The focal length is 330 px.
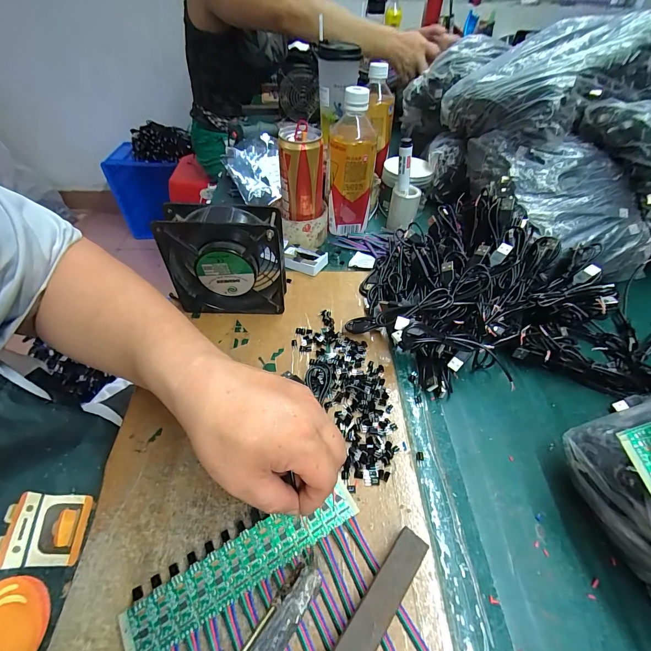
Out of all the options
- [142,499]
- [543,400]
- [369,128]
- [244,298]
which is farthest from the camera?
[369,128]

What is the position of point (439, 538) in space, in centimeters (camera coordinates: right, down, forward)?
(8.6, 16.1, 24.7)

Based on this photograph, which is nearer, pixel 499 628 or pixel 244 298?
pixel 499 628

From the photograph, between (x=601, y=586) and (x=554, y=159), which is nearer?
(x=601, y=586)

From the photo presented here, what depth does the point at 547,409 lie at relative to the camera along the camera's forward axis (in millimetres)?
322

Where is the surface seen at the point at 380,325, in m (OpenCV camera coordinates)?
(0.059, 0.000, 0.351)

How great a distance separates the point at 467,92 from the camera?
19.29 inches

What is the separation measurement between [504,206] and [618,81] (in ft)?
0.78

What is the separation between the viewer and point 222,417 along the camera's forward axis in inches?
7.79

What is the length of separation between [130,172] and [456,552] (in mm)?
1843

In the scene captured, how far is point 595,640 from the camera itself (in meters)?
0.21

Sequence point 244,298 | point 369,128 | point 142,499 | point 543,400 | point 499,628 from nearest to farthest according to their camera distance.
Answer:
point 499,628 → point 142,499 → point 543,400 → point 244,298 → point 369,128

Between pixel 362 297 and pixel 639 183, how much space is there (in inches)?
14.68

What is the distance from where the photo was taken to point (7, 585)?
0.610 feet

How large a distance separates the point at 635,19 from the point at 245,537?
0.74m

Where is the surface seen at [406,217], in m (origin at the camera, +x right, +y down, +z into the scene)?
(0.126, -0.168, 0.509)

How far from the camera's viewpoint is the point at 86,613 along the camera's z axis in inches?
8.31

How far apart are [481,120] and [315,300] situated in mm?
366

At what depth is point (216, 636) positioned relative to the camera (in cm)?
20.5

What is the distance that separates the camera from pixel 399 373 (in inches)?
13.65

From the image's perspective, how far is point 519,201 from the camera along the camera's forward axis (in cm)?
42.0

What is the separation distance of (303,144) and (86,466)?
1.268 feet

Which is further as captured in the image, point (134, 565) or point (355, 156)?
point (355, 156)
